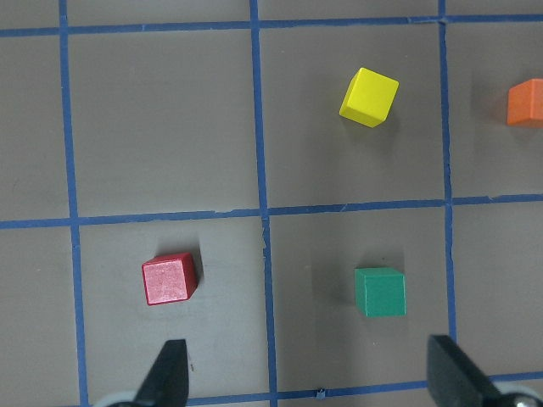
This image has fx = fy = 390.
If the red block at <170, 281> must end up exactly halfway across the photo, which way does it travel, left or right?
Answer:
Right.
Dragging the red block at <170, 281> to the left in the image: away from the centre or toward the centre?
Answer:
Away from the centre.
